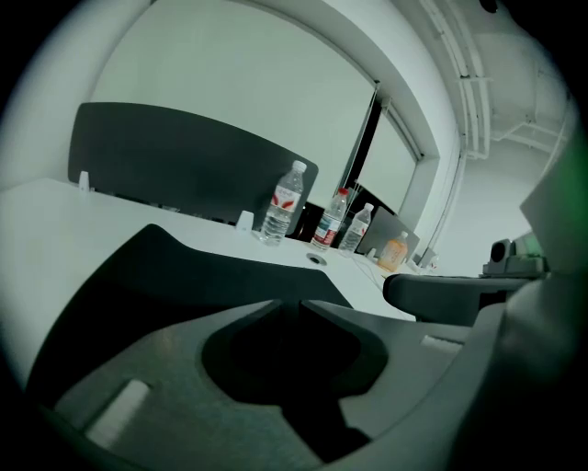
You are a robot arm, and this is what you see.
**Question:** Is the camera more than 0.4 m away from the point at pixel (185, 268)? (yes/no)
**Answer:** no

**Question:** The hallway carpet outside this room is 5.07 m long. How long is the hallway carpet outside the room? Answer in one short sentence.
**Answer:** The hallway carpet is 5.07 m long.

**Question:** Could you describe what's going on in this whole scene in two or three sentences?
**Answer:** A wide, fisheye-style view looks across a white table with several plastic bottles standing on it and a dark panel behind them. Pale window coverings fill the wall beyond, and pipes run along the ceiling at the right. Dark gripper parts fill the lower part of the view.

**Question:** which is deeper pixel (167, 271) or pixel (207, 199)
Reply in plain English.
**Answer:** Between pixel (167, 271) and pixel (207, 199), the more distant from the lens is pixel (207, 199).

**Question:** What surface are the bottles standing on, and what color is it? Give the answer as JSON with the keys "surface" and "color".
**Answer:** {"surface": "table", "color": "white"}

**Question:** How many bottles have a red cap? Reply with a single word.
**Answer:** One

